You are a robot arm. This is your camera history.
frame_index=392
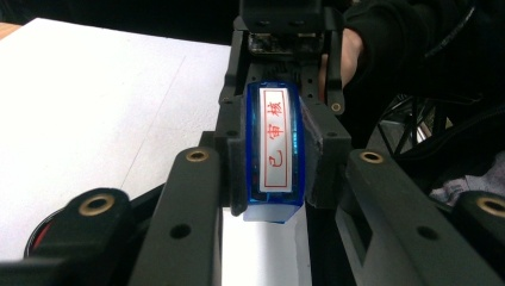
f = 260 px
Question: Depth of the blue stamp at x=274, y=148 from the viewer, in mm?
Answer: The camera is 106 mm from the blue stamp at x=274, y=148.

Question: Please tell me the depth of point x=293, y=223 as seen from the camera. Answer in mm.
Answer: Close to 270 mm.

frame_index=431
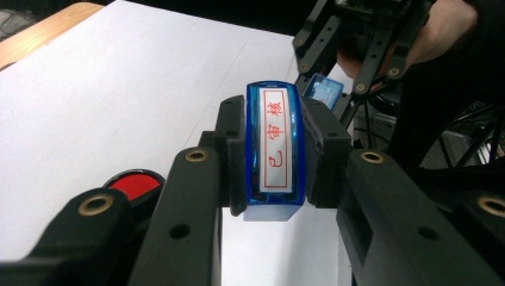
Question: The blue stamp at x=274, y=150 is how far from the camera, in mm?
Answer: It's roughly 99 mm from the lens.

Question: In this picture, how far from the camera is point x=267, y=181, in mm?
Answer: Estimated at 98 mm.

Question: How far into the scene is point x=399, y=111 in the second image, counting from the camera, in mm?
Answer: Depth: 407 mm.

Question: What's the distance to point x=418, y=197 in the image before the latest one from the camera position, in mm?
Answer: Maybe 64 mm.

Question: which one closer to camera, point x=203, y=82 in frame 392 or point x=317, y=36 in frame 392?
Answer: Point x=317, y=36 in frame 392 sits closer.

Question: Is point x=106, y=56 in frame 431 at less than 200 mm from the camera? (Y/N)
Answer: N.

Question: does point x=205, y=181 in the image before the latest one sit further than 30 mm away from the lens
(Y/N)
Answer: Y.

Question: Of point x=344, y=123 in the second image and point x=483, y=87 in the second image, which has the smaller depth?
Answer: Closer: point x=344, y=123 in the second image

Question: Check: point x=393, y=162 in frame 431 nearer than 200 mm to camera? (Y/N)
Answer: Y.

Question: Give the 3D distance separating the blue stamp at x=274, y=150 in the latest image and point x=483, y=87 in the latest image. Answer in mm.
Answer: I get 327 mm.

